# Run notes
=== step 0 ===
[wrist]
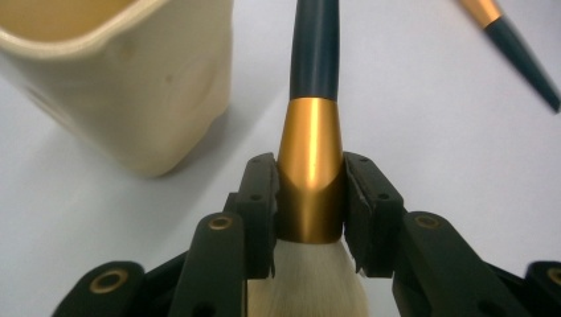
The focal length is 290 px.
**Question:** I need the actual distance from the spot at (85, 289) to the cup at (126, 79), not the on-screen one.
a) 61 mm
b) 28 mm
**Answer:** a

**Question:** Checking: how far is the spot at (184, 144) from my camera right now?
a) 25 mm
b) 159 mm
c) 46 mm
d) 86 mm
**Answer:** b

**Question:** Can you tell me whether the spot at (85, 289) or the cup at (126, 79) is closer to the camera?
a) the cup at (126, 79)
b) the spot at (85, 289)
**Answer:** b

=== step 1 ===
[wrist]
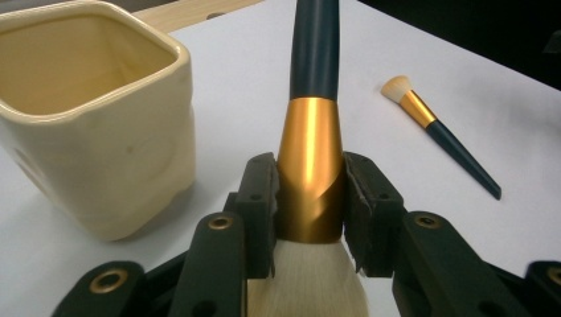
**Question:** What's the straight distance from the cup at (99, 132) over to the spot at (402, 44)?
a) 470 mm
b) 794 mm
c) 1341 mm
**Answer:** a

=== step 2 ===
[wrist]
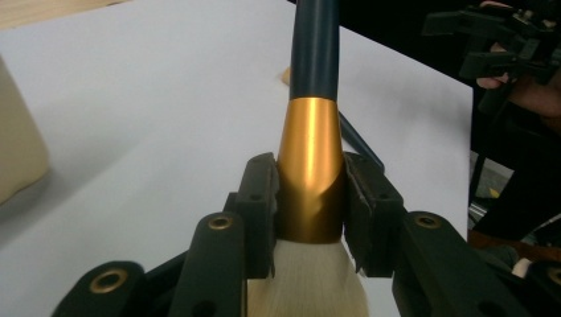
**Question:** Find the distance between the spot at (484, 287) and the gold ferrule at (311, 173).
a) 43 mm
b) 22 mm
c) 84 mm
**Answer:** a

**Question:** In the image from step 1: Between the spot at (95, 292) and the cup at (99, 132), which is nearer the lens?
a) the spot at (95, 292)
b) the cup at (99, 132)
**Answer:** a

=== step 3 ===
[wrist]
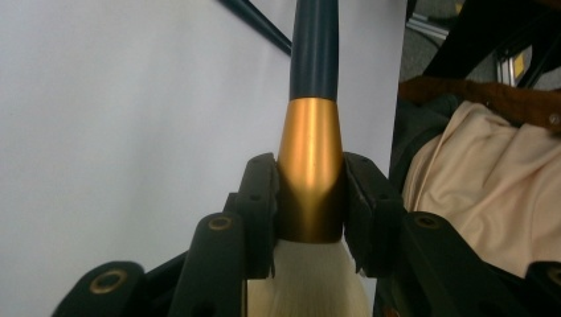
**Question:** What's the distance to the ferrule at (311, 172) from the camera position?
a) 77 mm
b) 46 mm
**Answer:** a

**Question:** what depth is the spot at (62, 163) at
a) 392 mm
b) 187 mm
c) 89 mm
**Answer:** b

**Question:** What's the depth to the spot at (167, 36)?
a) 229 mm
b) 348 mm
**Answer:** a

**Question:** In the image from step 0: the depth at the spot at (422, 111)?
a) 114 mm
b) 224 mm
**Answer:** b

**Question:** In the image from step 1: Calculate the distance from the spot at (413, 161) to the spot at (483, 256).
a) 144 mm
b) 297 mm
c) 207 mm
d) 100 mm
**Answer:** d

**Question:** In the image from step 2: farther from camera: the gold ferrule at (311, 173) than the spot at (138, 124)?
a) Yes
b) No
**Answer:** b

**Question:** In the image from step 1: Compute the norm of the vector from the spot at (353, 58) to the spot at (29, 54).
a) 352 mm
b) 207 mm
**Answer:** a

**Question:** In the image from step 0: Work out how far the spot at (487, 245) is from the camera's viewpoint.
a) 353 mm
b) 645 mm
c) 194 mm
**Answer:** c

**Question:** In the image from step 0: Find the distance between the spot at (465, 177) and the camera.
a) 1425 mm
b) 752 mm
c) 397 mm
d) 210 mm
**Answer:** d

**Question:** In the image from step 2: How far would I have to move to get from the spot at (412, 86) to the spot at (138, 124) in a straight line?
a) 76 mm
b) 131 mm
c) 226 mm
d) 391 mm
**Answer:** d

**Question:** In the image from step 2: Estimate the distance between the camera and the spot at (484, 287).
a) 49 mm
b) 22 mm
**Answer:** a

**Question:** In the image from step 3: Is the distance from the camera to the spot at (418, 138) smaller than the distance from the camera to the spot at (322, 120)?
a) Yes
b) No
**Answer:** b

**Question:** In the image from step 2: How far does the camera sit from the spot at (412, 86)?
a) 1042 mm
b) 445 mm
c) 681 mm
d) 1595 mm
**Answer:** b

